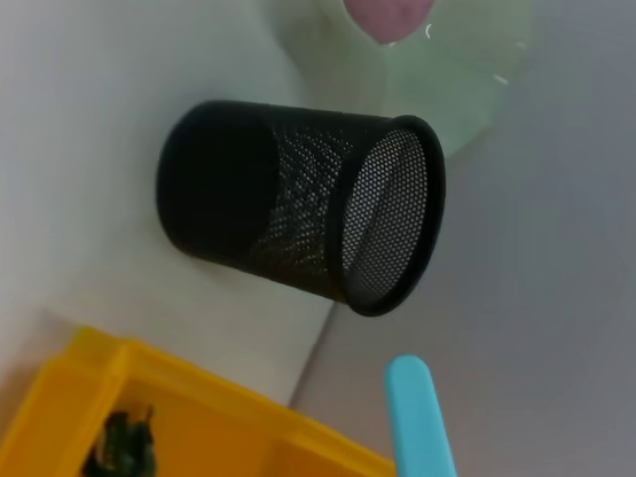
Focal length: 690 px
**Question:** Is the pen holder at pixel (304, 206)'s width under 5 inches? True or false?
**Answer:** true

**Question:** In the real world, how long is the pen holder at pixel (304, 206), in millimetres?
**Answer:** Estimated 128 millimetres.

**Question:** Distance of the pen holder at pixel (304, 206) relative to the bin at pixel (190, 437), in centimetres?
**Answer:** About 16.4 centimetres.

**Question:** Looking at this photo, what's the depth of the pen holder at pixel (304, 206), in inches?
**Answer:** 10.5 inches, roughly.

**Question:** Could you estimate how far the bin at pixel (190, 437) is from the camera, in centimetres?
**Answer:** Looks like 36.9 centimetres.

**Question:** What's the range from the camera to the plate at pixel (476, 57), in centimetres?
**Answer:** 44.3 centimetres.

